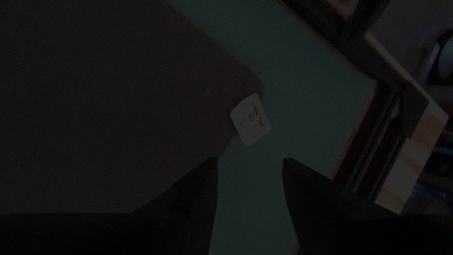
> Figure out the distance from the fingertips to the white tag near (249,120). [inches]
Approximately 5.2 inches
